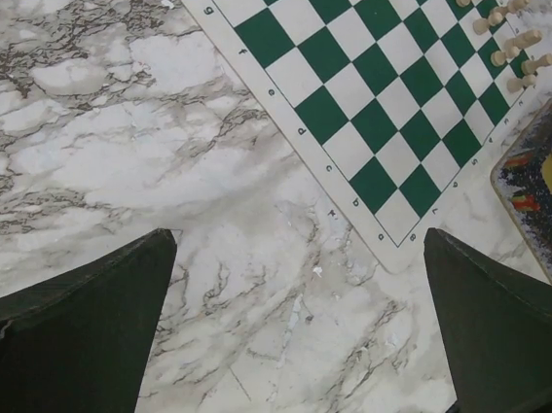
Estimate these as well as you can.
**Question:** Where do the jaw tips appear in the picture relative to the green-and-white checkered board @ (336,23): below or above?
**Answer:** In the picture, the jaw tips are below the green-and-white checkered board @ (336,23).

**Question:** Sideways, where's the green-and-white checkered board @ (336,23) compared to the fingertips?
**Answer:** Best guess: 0.024 m right.

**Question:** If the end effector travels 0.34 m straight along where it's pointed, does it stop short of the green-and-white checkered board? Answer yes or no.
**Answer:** No

